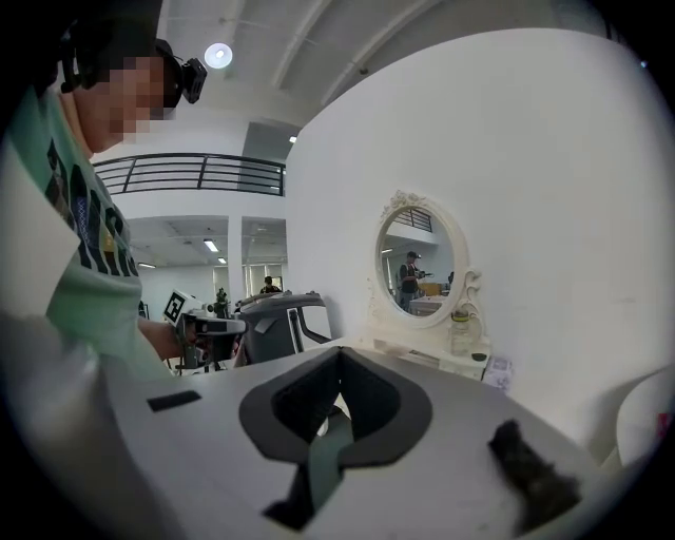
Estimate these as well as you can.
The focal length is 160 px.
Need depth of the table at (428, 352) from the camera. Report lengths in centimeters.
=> 58.0 centimeters.
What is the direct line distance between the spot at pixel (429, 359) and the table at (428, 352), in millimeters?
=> approx 98 millimeters
